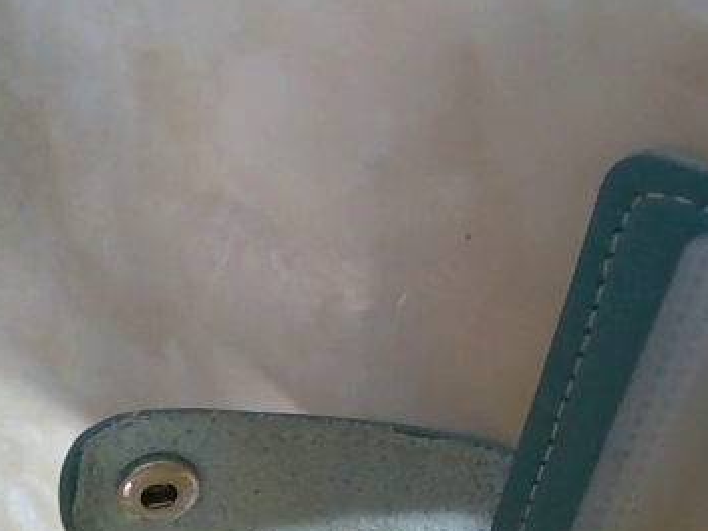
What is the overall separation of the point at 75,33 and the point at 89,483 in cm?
7.9

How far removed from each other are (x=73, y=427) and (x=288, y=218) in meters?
0.088

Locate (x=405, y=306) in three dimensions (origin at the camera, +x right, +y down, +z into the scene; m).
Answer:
(0.007, 0.006, 0.106)

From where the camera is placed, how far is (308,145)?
0.362 ft

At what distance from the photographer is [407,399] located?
10.9cm

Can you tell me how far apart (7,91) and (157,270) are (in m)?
0.049

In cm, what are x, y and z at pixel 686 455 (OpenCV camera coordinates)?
(3.4, 2.0, 7.8)

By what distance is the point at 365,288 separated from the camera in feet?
0.360

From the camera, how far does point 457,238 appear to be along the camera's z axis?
98 mm

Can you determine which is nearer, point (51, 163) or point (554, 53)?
point (554, 53)

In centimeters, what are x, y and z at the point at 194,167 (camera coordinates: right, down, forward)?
(-2.5, -1.5, 12.7)

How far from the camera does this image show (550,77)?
85mm

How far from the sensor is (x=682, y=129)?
0.077 m

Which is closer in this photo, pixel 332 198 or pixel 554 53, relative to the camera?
pixel 554 53

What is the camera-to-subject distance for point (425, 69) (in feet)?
0.313

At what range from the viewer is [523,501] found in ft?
0.307

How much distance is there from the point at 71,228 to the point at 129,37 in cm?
4.2

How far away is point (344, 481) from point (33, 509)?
0.124 meters

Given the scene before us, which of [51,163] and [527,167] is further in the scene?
[51,163]

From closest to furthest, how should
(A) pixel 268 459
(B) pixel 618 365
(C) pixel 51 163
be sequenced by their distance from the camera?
(B) pixel 618 365, (A) pixel 268 459, (C) pixel 51 163

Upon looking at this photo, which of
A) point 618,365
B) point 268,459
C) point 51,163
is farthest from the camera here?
point 51,163

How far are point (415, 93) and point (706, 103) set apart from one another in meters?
0.035

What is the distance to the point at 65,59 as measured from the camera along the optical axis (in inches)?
5.63
